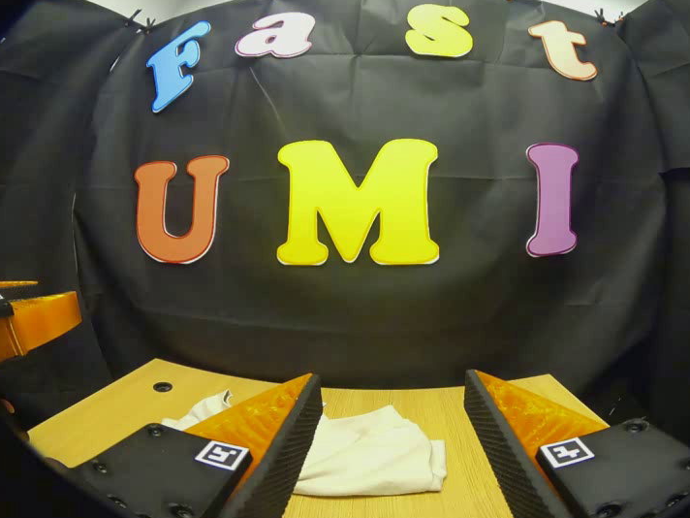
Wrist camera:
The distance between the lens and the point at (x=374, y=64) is 27.2 inches.
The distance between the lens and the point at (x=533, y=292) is 25.4 inches.
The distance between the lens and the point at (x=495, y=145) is 25.4 inches.
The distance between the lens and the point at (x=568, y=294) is 25.0 inches.
